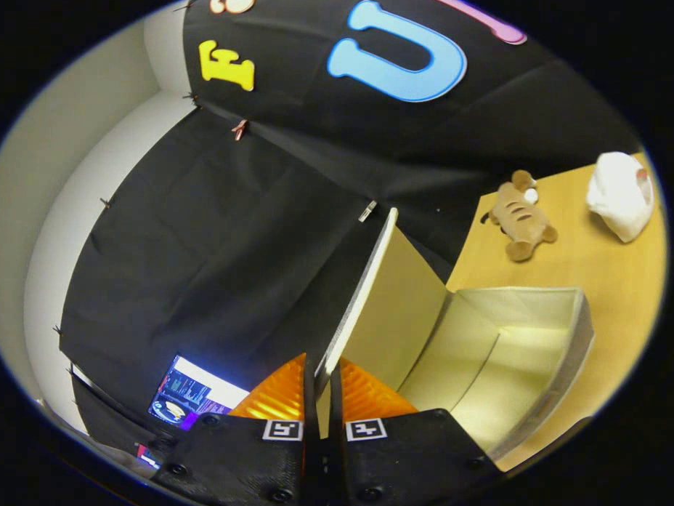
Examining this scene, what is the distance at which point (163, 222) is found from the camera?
2.839 ft

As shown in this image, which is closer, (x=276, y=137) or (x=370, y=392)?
(x=370, y=392)

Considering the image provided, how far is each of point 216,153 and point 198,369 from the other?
3.580 ft

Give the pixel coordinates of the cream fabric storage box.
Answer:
(569, 337)

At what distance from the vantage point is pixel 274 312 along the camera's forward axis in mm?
862

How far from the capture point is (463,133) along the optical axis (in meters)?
0.499

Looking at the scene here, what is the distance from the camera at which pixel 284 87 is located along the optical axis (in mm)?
632

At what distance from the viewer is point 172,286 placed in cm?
83.1

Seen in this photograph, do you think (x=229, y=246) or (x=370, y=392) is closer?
(x=370, y=392)

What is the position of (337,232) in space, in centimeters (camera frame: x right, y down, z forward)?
(0.2, -9.3, 93.1)

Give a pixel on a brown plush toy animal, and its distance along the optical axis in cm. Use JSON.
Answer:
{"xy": [519, 216], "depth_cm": 39.2}

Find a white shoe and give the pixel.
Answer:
(621,194)

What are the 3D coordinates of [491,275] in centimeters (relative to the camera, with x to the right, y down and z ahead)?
(36.1, 5.8, 47.1)

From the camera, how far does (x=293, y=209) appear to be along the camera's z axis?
930 mm

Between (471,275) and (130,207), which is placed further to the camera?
(130,207)

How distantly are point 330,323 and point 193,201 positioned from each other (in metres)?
0.841

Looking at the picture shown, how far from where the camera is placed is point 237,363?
819 millimetres

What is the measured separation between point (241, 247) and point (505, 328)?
0.887m

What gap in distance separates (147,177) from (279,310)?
1035mm

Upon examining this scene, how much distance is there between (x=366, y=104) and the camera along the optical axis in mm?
578
